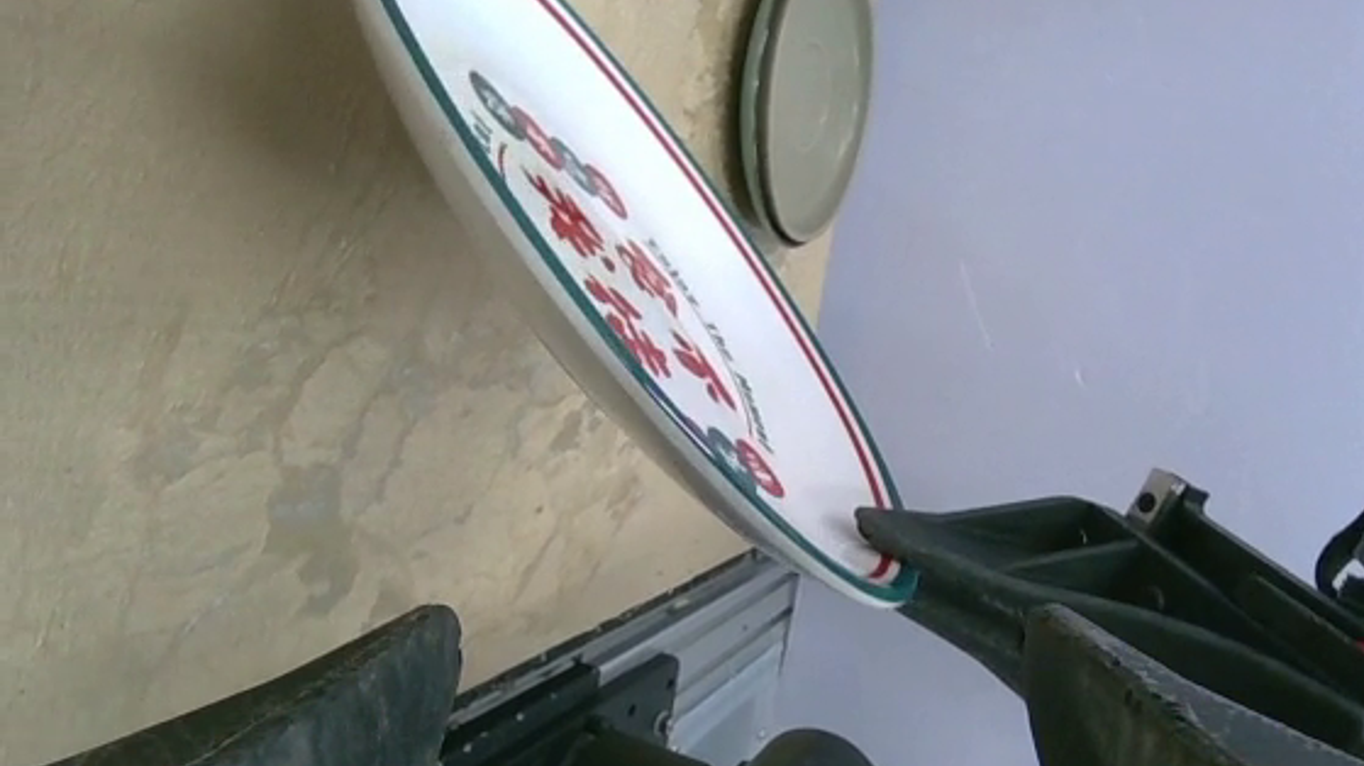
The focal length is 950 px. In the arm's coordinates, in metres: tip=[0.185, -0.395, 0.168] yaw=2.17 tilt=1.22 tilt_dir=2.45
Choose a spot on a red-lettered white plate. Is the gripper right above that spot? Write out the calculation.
Red-lettered white plate: at (638, 274)
Where the gripper would land: (47, 439)
Error right in the image ≈ 0.098 m
Error up in the image ≈ 0.012 m
Image right, in the arm's axes = (cos(yaw), sin(yaw)) = (cos(2.17), sin(2.17)) = (-0.564, 0.826)
Image up, in the arm's axes = (-sin(yaw), cos(yaw)) = (-0.826, -0.564)
Move = error right * image right + error up * image up = 0.098 * (-0.564, 0.826) + 0.012 * (-0.826, -0.564) = (-0.065, 0.074) m
New position = tip + move = (0.185, -0.395) + (-0.065, 0.074) = (0.120, -0.321) m
Length of the move = sqrt((-0.065)^2 + 0.074^2) = 0.098 m
Lined up (within 0.02 m)? 0.098 >= 0.02, so no
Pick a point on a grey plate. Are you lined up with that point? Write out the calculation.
Grey plate: at (816, 64)
Where the gripper would land: (47, 439)
Error right in the image ≈ 0.388 m
Error up in the image ≈ 0.011 m
Image right, in the arm's axes = (cos(yaw), sin(yaw)) = (cos(2.17), sin(2.17)) = (-0.564, 0.826)
Image up, in the arm's axes = (-sin(yaw), cos(yaw)) = (-0.826, -0.564)
Move = error right * image right + error up * image up = 0.388 * (-0.564, 0.826) + 0.011 * (-0.826, -0.564) = (-0.228, 0.314) m
New position = tip + move = (0.185, -0.395) + (-0.228, 0.314) = (-0.043, -0.081) m
Length of the move = sqrt((-0.228)^2 + 0.314^2) = 0.388 m
Lined up (within 0.02 m)? 0.388 >= 0.02, so no
